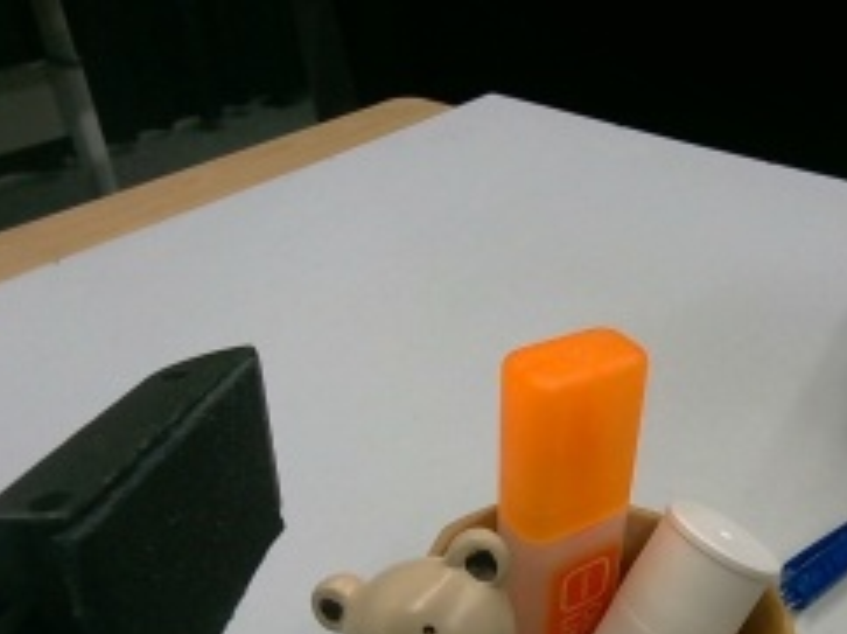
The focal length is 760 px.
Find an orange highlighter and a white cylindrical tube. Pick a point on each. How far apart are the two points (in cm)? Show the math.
Orange highlighter: pixel (579, 376), depth ~ 13.0 cm
White cylindrical tube: pixel (701, 576), depth ~ 14.0 cm
Offset in the image plane ~ 4.3 cm
Depth offset = 14.0 - 13.0 = 1.0 cm
Distance = sqrt(offset in the image plane**2 + depth offset**2) = sqrt(4.3**2 + 1.0**2) = 4.4 cm
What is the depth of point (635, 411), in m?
0.141
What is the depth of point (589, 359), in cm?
13.3
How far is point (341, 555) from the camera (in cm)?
25.3
